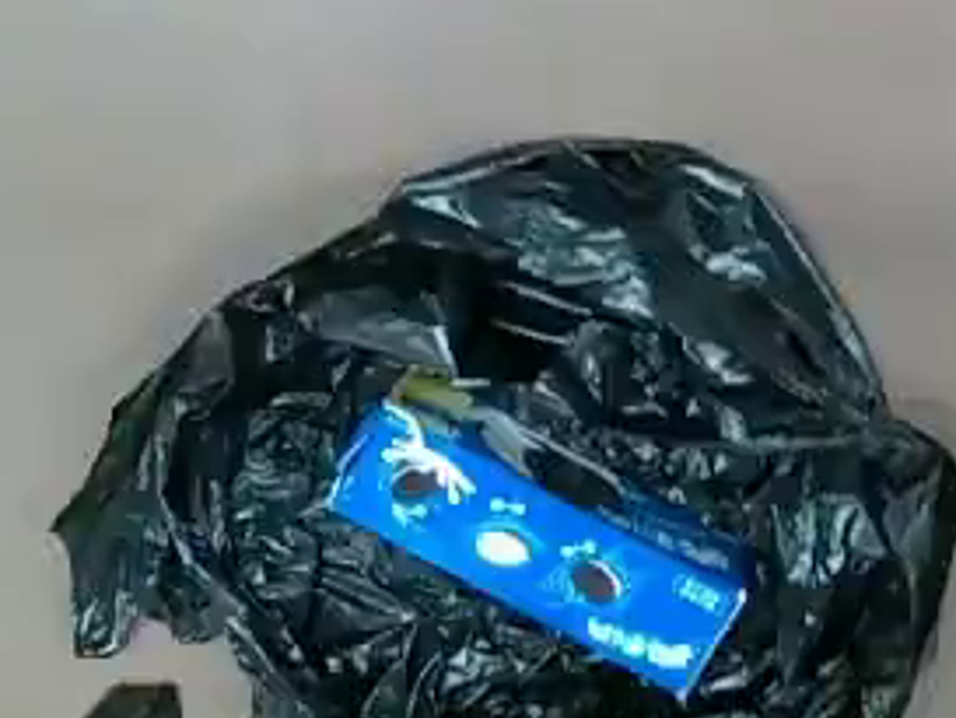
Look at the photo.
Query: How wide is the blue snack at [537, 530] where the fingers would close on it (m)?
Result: roughly 0.065 m
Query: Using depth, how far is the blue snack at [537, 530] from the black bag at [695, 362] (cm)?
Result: Estimated: 10.9 cm.
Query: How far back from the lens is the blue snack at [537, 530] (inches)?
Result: Estimated at 22.5 in.
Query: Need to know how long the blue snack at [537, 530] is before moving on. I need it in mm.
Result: My estimate is 176 mm.
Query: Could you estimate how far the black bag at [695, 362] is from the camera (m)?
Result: Estimated at 0.523 m.
